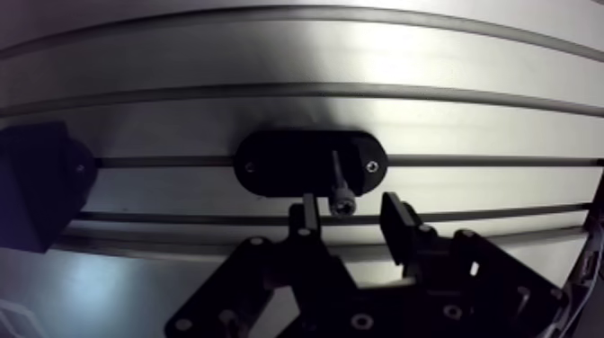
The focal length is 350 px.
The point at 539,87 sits 209 millimetres from the camera.
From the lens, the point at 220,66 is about 209 millimetres away.
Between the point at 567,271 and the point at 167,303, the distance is 419 millimetres.
